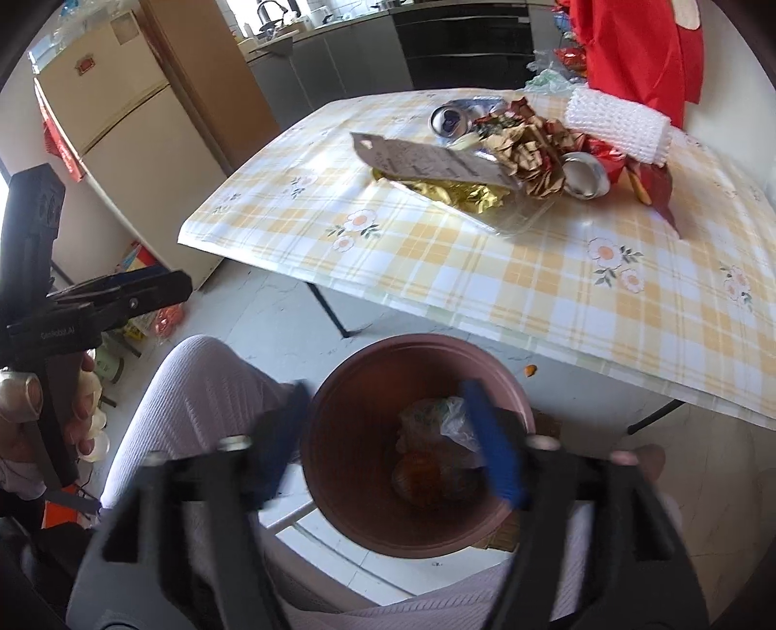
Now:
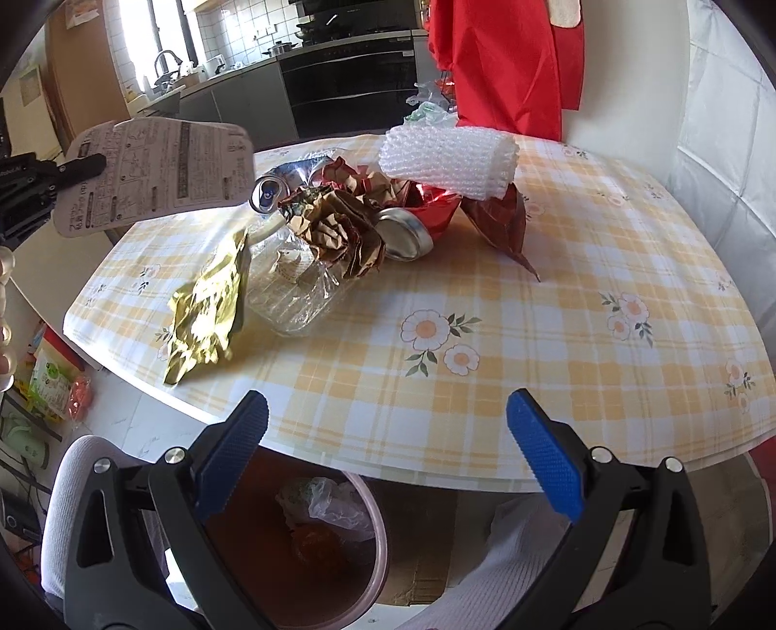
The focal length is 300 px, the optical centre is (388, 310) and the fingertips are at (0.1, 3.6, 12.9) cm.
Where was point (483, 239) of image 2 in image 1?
[637, 196]
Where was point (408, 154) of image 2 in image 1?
[593, 112]
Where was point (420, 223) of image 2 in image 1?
[604, 169]
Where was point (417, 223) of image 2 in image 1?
[602, 169]
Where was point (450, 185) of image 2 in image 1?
[626, 146]
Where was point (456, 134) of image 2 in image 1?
[632, 107]
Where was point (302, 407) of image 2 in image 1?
[512, 297]
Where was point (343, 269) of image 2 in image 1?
[529, 188]
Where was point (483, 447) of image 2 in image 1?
[651, 349]
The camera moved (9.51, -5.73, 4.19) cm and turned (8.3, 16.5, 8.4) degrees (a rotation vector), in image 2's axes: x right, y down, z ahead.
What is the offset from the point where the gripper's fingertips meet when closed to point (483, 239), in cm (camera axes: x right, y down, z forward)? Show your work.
Same point in image 1: (637, 196)
Lens distortion: too large to triangulate
Estimated depth: about 29.9 cm
Right of the camera: about 10.0 cm
Down from the camera: about -7.5 cm
Offset = (right, down, depth) - fingertips = (10.0, -7.5, 29.9) - (0.1, 3.6, 12.9) = (9.9, -11.1, 17.0) cm
Between the fingers? no
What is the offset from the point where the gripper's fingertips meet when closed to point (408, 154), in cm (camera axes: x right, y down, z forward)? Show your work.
Same point in image 1: (593, 112)
Lens distortion: too large to triangulate
Estimated depth: about 25.2 cm
Right of the camera: about 1.8 cm
Down from the camera: about -14.6 cm
Offset = (right, down, depth) - fingertips = (1.8, -14.6, 25.2) - (0.1, 3.6, 12.9) = (1.7, -18.2, 12.3) cm
Between the fingers? no
